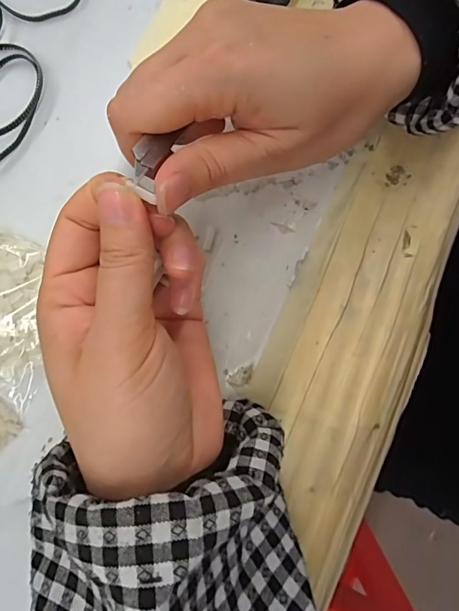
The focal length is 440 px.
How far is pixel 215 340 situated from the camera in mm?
233

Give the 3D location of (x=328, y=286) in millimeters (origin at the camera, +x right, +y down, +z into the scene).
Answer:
(49, -12, 232)

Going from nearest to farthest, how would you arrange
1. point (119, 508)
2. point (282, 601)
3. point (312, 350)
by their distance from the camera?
1. point (119, 508)
2. point (282, 601)
3. point (312, 350)

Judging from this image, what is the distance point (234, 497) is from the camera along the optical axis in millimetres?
157

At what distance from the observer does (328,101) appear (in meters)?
0.16

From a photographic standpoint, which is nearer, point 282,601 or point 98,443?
point 98,443

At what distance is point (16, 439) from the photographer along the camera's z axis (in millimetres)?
222

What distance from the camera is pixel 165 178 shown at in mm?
147

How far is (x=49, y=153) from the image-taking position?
8.89 inches

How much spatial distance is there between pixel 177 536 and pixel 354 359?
0.12 m

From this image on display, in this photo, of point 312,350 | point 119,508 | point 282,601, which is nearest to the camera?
point 119,508

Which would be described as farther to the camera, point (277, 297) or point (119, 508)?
point (277, 297)

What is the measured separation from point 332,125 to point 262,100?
0.03 metres

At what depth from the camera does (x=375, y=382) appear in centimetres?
23.4

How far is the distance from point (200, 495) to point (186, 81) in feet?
0.45

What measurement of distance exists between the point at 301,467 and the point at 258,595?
0.06m

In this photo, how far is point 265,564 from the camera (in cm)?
19.4

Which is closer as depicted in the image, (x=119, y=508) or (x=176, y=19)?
(x=119, y=508)

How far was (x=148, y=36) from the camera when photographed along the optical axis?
0.23 m

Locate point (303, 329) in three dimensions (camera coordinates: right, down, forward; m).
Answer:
(0.036, 0.009, 0.232)

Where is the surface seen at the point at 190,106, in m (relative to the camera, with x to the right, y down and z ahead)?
(-0.014, -0.072, 0.148)

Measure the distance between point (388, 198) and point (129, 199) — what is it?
0.502 feet

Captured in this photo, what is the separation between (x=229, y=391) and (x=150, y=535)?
98 mm
